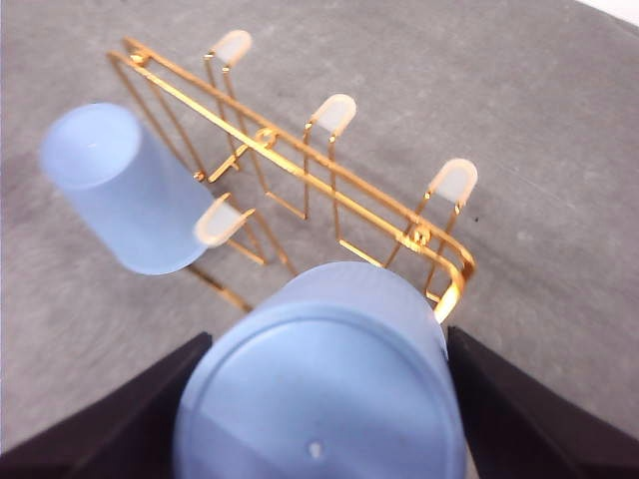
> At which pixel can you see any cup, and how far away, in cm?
<125, 191>, 25.4 cm
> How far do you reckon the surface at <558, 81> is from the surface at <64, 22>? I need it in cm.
Roughly 52.5 cm in a straight line.
